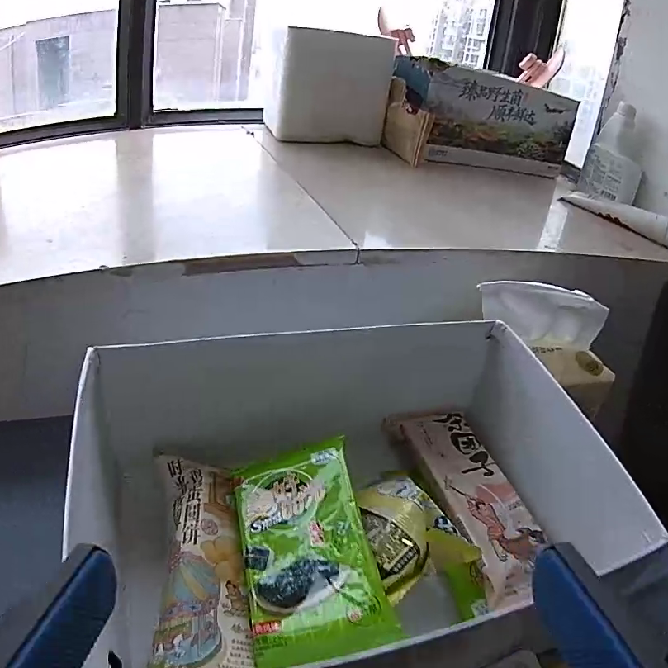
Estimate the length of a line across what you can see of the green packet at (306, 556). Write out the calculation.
Actual size ≈ 6.9 cm
Endpoints: (245, 575), (366, 539)
Size in the image = √((366 - 245)² + (575 - 539)²) = 126 px
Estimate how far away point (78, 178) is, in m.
0.500
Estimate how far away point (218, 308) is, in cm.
39.3
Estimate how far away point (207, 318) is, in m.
0.395
